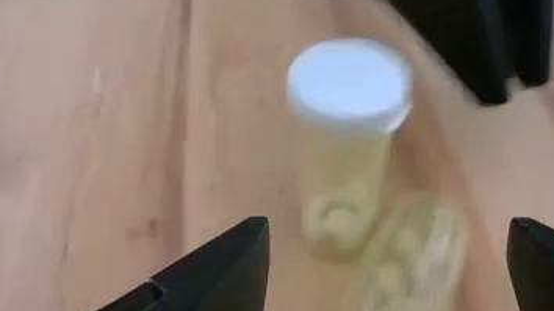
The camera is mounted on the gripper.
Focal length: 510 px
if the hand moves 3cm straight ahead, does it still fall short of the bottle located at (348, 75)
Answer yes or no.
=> No.
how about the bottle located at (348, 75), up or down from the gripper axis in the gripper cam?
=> Up.
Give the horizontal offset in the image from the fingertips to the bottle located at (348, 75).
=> Left by 1.1cm.
